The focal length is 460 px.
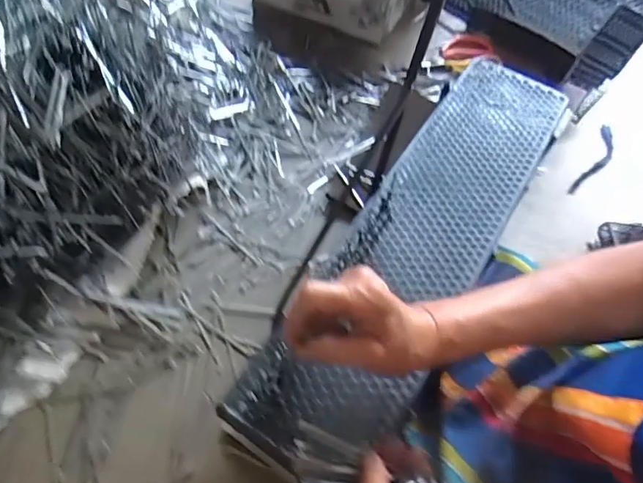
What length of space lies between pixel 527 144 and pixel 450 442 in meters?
0.382

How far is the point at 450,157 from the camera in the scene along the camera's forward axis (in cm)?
58.9

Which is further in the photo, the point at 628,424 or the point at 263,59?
the point at 263,59

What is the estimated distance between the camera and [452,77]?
2.625 ft

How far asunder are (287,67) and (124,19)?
289 millimetres

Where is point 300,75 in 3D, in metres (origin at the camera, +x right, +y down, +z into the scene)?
(-0.036, -0.268, 0.736)

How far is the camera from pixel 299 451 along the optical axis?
1.182 ft

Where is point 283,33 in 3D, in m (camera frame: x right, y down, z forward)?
(-0.071, -0.380, 0.832)

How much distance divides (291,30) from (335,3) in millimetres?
91

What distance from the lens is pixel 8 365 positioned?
469 millimetres

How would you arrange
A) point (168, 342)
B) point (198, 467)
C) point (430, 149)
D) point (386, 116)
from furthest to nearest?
point (386, 116), point (430, 149), point (168, 342), point (198, 467)

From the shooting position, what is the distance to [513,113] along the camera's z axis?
648mm

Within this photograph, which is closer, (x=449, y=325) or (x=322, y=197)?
(x=449, y=325)

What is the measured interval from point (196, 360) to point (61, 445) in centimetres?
15.8

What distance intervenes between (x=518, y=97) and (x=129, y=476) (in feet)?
2.214

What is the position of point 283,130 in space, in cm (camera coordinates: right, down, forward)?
(-5.9, -16.9, 69.1)

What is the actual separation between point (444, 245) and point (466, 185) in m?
0.098

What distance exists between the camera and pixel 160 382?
1.590 feet

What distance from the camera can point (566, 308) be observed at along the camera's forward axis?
1.212 feet

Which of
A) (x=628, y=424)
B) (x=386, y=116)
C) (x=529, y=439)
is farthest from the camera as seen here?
(x=386, y=116)

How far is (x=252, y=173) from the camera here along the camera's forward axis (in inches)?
25.68

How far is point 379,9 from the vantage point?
75.6 cm

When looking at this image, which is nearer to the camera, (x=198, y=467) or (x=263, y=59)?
(x=198, y=467)
